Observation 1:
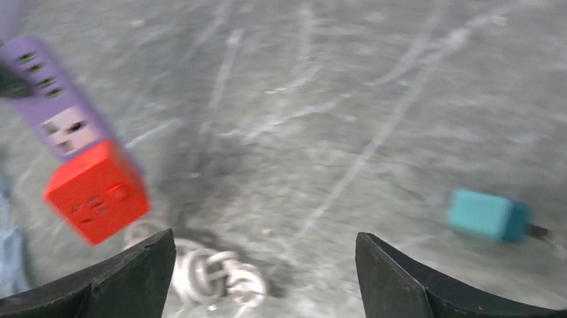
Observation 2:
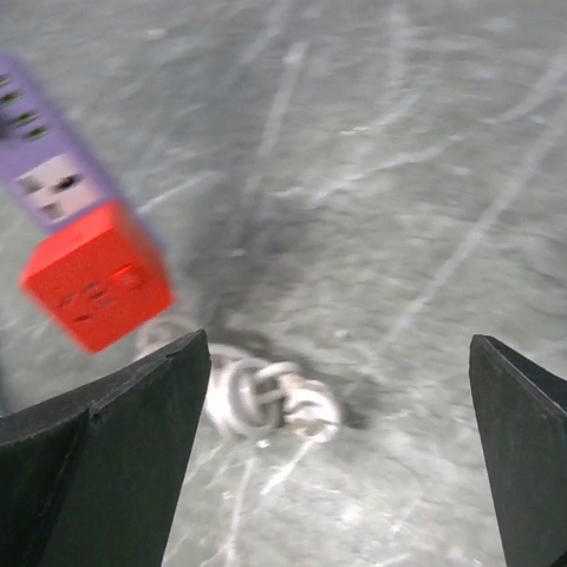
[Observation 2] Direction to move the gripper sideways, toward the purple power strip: left.
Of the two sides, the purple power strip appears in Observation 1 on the left.
